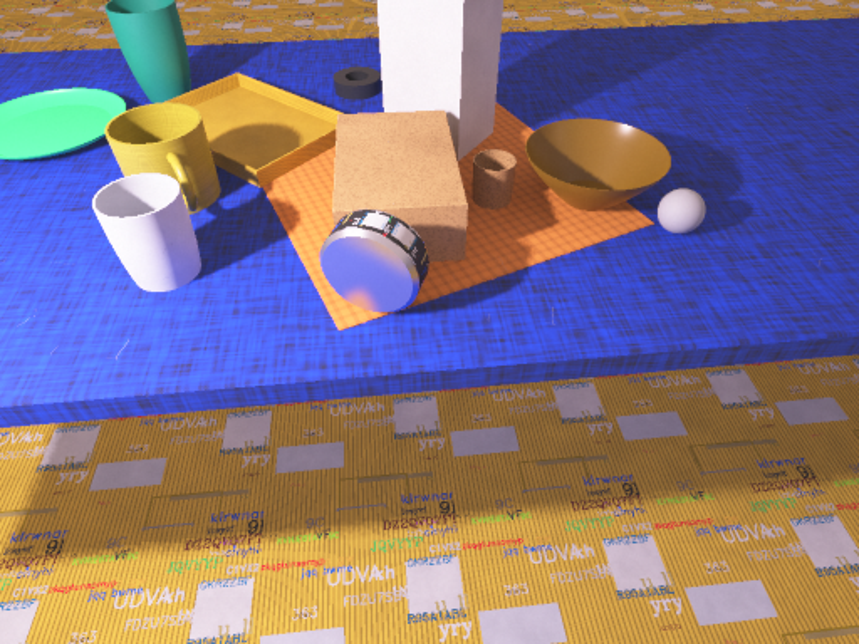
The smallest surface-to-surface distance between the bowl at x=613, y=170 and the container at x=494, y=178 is 1.2 cm.
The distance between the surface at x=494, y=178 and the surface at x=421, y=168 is 7.9 cm.
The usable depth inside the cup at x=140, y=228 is 7.3 cm.
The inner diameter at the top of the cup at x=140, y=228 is 6.4 cm.
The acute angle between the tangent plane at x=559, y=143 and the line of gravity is 39 deg.
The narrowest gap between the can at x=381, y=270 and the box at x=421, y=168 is 1.7 cm.
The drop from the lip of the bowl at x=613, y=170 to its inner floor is 5.0 cm.
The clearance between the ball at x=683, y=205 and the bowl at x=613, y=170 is 1.6 cm.
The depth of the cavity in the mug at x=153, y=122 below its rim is 8.0 cm.
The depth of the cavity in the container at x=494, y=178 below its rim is 4.1 cm.
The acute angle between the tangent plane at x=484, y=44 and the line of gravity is 0 deg.
